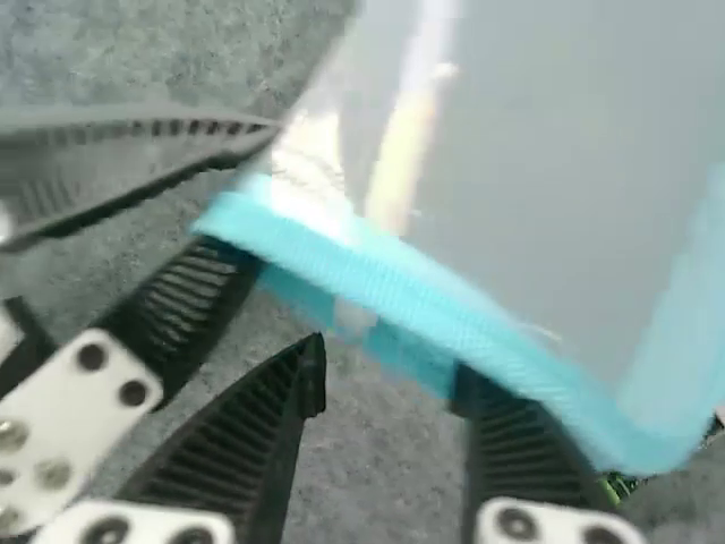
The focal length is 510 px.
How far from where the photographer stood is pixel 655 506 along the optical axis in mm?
250

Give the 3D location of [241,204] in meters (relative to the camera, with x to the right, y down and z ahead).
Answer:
(-0.034, -0.018, 0.134)

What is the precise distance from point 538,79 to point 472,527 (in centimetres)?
18.8

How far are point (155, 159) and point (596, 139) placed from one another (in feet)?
0.57

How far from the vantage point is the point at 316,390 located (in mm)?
122

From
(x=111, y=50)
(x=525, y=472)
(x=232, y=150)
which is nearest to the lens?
(x=525, y=472)

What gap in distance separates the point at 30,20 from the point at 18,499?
19.1 cm

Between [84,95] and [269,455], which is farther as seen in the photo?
[84,95]

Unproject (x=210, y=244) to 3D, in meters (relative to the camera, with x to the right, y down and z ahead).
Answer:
(-0.044, -0.008, 0.137)

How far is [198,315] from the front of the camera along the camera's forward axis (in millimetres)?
128

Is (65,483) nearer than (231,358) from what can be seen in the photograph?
Yes

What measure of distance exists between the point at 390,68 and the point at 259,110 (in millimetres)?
55

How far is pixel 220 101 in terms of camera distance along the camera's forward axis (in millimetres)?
208

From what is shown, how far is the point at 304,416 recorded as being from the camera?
119mm

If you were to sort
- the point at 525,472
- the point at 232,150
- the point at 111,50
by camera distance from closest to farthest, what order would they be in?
the point at 525,472, the point at 232,150, the point at 111,50

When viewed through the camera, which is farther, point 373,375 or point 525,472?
point 373,375

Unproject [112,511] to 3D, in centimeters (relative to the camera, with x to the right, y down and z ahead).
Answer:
(-3.7, 3.4, 7.3)

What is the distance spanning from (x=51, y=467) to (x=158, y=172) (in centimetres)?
6.8

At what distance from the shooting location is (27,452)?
0.09 m

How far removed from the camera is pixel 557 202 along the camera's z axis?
0.21 metres

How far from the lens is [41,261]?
0.22 m

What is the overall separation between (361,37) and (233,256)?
11.5 cm

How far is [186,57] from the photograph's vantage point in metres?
0.20
